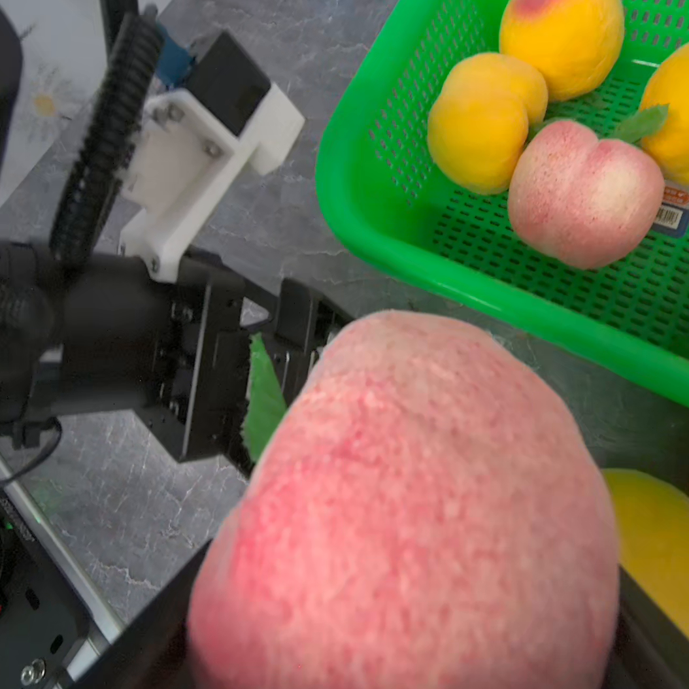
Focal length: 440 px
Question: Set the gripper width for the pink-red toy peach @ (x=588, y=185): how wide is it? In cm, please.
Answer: 7.6 cm

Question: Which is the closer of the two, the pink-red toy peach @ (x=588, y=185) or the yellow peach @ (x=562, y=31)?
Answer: the pink-red toy peach

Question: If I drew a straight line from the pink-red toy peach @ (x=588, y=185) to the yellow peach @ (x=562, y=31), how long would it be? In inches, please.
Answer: 4.3 in

